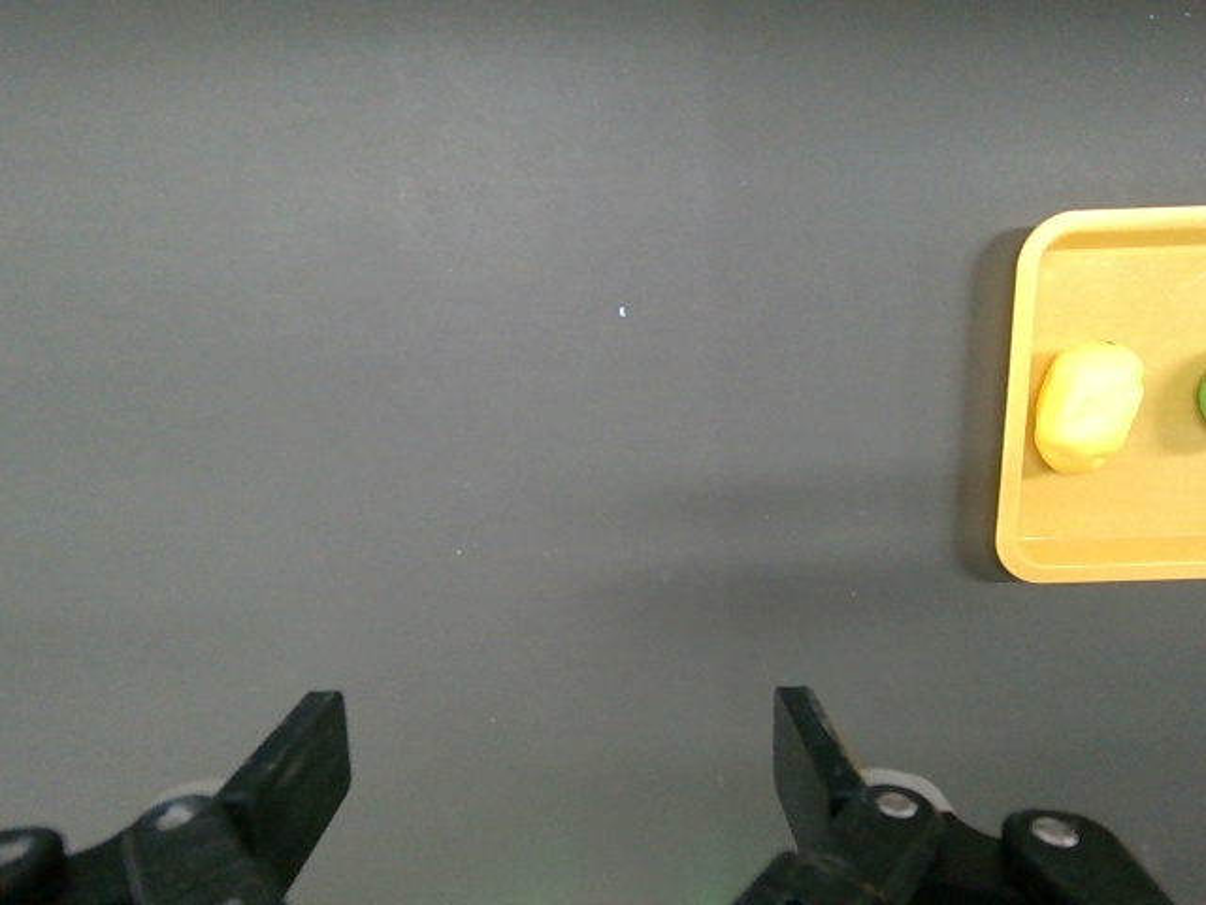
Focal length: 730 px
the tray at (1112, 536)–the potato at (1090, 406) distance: 13 cm
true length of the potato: 9 cm
